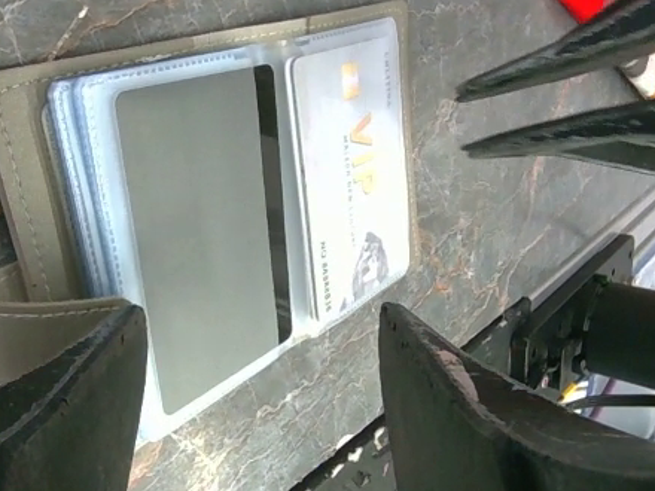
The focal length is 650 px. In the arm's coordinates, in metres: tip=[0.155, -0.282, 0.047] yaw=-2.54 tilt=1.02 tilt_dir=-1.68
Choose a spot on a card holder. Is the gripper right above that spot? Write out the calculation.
Card holder: at (32, 308)
Going straight down, the gripper lands at: (182, 298)
Offset right in the picture ≈ -0.042 m
Offset up in the picture ≈ 0.007 m
Picture right, in the arm's axes = (cos(yaw), sin(yaw)) = (cos(-2.54), sin(-2.54)) = (-0.824, -0.566)
Picture up, in the arm's axes = (-sin(yaw), cos(yaw)) = (0.566, -0.824)
Move = offset right × picture right + offset up × picture up = -0.042 × (-0.824, -0.566) + 0.007 × (0.566, -0.824) = (0.039, 0.018) m
New position = tip + move = (0.155, -0.282) + (0.039, 0.018) = (0.194, -0.264) m
Distance to move = √(0.039² + 0.018²) = 0.043 m
Lined up (within 0.02 m)? 0.043 ≥ 0.02, so no
